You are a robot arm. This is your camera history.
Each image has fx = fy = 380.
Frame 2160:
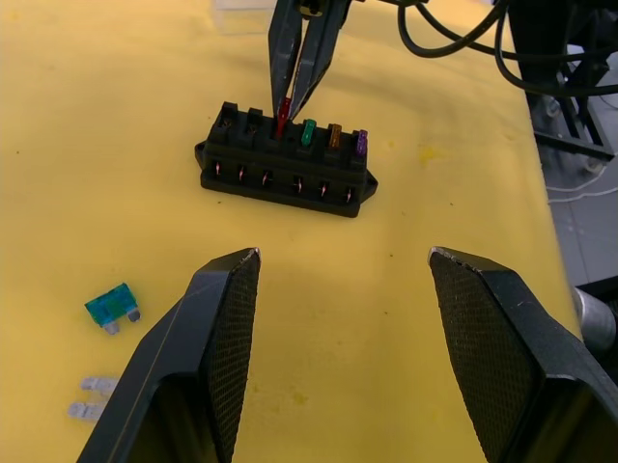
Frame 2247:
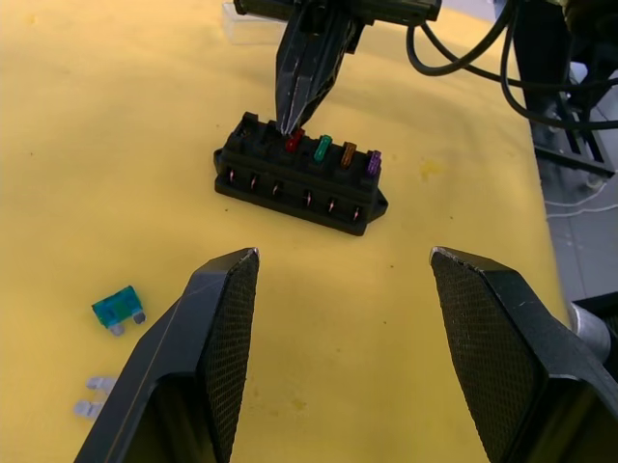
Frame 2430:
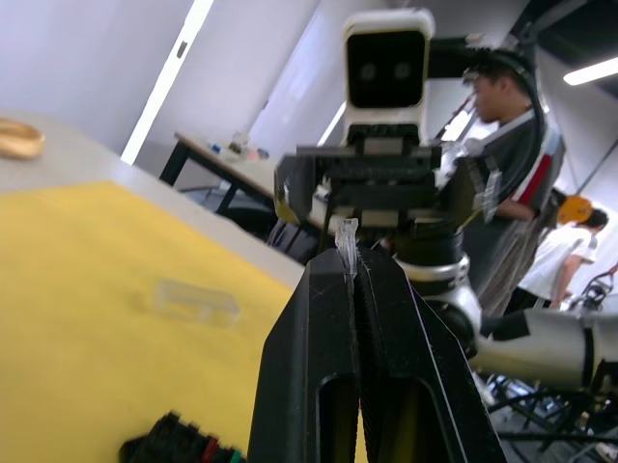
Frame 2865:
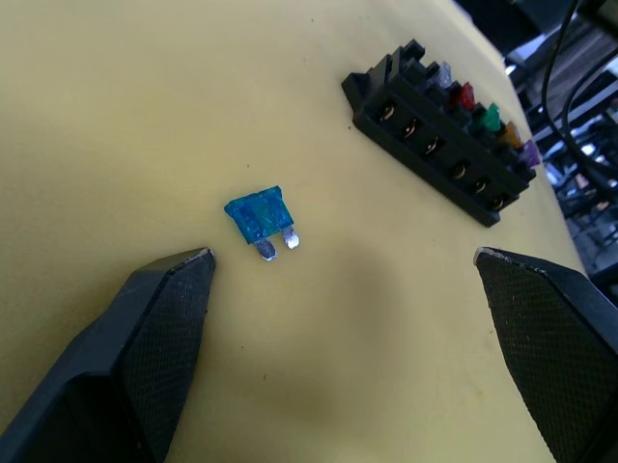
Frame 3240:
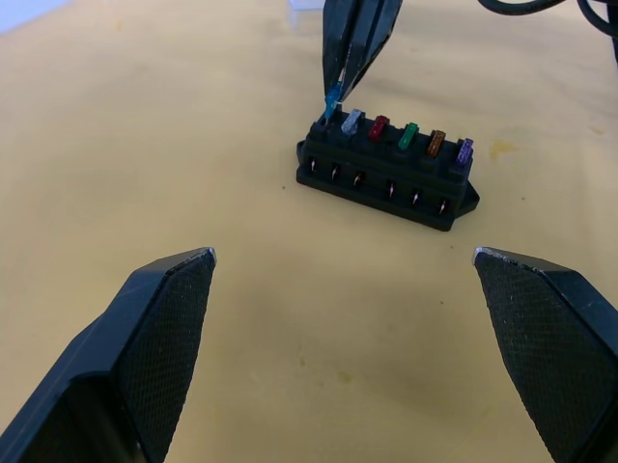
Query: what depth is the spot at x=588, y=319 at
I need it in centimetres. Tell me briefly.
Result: 6.4 centimetres or so.
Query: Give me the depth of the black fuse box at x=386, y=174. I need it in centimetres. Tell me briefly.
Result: Around 21.2 centimetres.
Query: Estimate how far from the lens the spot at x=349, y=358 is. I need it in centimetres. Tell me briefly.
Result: The depth is 15.5 centimetres.
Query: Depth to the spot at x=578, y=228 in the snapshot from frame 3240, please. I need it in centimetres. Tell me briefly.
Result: Estimated at 21.9 centimetres.
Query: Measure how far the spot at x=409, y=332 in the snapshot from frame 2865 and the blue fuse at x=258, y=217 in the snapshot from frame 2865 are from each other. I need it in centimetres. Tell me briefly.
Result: Estimated: 6.3 centimetres.
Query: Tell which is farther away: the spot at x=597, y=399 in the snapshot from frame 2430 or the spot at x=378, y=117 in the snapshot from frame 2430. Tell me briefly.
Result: The spot at x=597, y=399 in the snapshot from frame 2430, I'd say.
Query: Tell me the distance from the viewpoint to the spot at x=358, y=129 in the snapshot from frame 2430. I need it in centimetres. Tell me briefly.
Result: Approximately 20.9 centimetres.
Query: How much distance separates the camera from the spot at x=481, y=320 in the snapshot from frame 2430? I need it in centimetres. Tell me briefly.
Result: 38.8 centimetres.
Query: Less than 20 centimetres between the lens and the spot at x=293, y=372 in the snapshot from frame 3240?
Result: yes
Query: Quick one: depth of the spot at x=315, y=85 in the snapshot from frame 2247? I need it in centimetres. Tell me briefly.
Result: I'd estimate 19.5 centimetres.
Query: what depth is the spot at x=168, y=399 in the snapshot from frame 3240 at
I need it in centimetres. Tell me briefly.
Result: 7.1 centimetres, roughly.
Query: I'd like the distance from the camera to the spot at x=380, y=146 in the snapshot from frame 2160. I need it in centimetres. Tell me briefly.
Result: That's 26.7 centimetres.
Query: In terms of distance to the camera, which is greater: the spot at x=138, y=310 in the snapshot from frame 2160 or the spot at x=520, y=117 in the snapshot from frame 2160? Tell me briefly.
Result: The spot at x=520, y=117 in the snapshot from frame 2160 is farther.
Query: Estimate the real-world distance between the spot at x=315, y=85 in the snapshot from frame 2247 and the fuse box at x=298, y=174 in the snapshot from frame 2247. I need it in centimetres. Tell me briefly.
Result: Around 4.7 centimetres, point to point.
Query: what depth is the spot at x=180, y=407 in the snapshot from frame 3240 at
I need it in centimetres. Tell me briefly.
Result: The camera is 7.8 centimetres from the spot at x=180, y=407 in the snapshot from frame 3240.
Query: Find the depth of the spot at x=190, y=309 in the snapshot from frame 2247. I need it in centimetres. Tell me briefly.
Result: Somewhere near 6.7 centimetres.
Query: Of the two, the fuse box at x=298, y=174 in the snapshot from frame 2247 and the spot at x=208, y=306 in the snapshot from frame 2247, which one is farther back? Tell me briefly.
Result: That would be the fuse box at x=298, y=174 in the snapshot from frame 2247.
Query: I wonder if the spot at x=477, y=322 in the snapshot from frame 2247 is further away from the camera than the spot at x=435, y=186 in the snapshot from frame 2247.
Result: no
